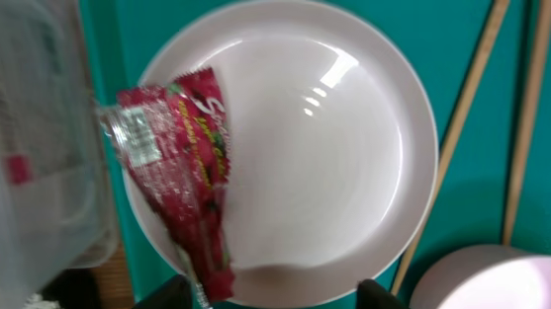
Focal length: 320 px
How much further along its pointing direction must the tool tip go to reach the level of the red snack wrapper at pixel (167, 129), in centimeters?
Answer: Around 9.8 cm
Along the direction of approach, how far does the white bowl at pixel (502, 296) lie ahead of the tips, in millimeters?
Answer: Around 87 mm
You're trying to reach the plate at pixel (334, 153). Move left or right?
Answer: Right
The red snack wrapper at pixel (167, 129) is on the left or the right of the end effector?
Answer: Left
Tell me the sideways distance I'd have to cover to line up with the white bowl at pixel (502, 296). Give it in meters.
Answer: Right by 0.154 m
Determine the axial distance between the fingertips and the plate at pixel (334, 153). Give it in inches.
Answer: Around 4.8 in
